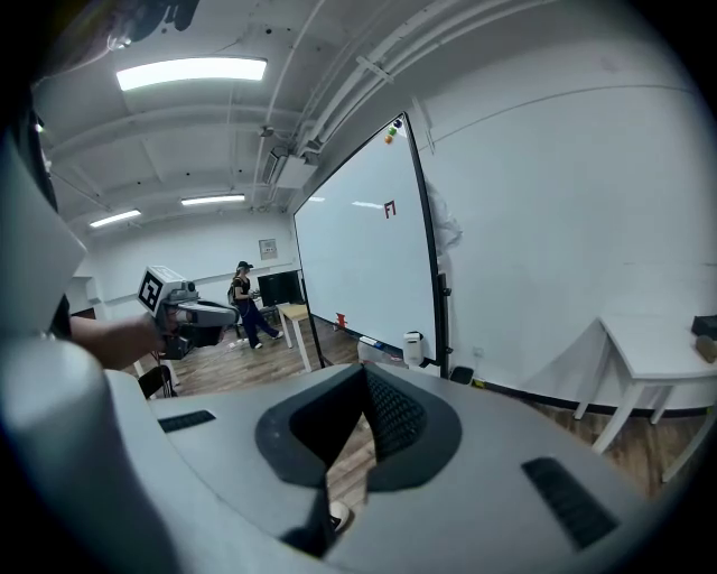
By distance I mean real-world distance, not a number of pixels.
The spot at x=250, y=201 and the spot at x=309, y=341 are 3.67m apart.
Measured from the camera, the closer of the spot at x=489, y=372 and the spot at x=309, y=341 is the spot at x=489, y=372.
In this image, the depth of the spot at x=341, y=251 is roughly 0.89m.
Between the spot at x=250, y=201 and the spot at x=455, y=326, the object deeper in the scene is the spot at x=250, y=201.
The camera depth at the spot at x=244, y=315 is 2.60m.
